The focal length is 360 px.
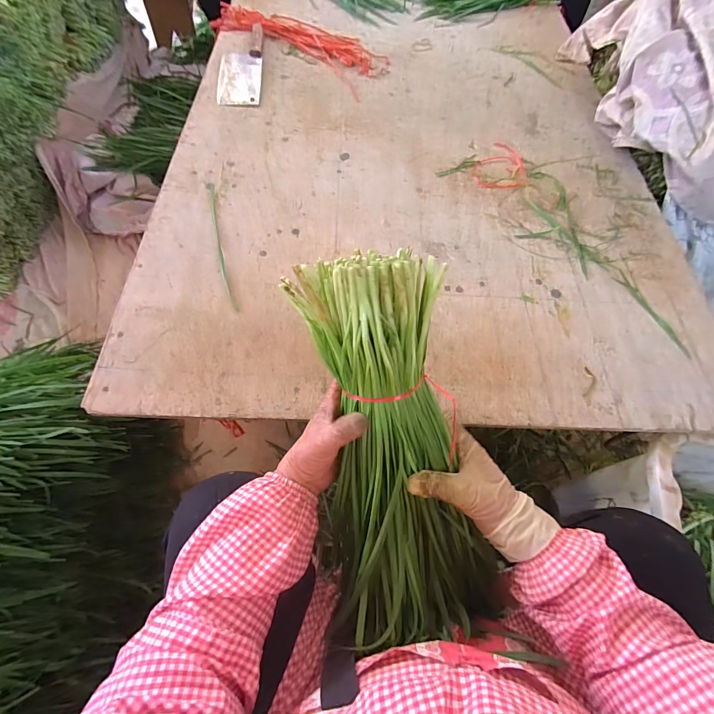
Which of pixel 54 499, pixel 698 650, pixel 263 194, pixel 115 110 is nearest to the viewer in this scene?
pixel 698 650

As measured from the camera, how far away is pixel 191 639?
26.7 cm

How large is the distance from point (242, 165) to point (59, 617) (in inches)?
29.36

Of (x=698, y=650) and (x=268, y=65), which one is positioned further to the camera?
(x=268, y=65)

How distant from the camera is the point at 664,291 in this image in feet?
1.919

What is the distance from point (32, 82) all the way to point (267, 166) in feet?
2.472

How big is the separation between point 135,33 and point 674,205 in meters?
1.789

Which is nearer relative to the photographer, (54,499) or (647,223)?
(54,499)

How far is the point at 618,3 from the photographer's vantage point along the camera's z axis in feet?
2.520

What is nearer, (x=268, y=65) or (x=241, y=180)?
(x=241, y=180)

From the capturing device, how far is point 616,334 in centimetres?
54.9

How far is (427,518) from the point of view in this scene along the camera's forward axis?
0.347 meters

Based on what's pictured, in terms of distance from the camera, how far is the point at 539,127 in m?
0.773

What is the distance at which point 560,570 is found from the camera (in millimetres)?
304

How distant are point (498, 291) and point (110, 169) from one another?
1.059m

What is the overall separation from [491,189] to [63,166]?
1.152 meters

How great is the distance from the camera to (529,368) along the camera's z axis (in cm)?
51.7

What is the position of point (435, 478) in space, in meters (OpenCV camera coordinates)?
(0.072, 0.111, 0.332)

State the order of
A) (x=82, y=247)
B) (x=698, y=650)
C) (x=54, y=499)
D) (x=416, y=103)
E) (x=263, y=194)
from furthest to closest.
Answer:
(x=82, y=247), (x=416, y=103), (x=263, y=194), (x=54, y=499), (x=698, y=650)

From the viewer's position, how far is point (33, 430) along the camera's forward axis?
18.60 inches

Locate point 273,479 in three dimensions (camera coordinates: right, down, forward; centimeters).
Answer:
(-7.8, 11.5, 33.8)

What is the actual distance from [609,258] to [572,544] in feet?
1.673

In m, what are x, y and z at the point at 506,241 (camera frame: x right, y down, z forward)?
(0.260, -0.201, 0.626)
